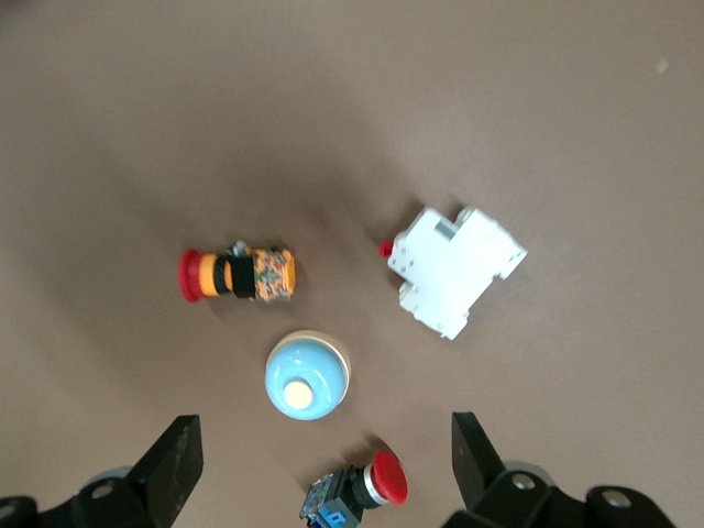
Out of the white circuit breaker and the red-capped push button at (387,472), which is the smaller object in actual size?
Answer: red-capped push button
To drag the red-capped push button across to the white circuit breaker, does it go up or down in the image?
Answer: up
